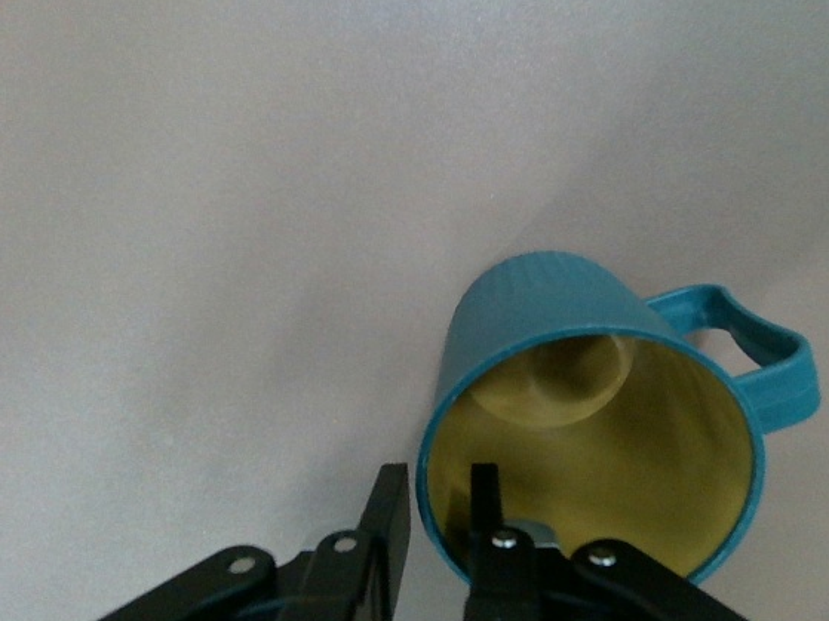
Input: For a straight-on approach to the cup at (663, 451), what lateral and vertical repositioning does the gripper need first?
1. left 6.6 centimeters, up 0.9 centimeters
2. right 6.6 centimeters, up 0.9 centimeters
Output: 2
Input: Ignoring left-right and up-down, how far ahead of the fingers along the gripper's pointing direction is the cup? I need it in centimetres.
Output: 0.8 centimeters
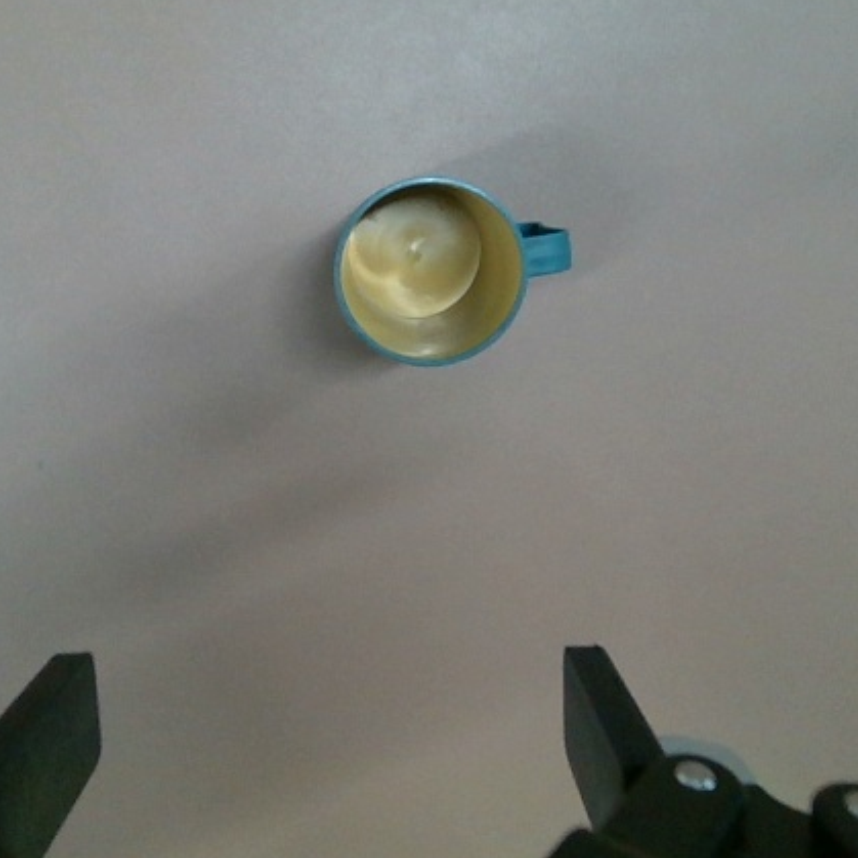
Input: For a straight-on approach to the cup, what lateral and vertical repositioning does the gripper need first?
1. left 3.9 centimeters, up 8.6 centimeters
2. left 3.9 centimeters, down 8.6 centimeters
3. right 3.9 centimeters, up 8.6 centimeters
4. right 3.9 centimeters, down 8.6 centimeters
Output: 3
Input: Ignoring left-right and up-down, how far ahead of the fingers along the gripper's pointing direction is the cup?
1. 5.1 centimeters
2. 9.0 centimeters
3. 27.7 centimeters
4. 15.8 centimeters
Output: 3
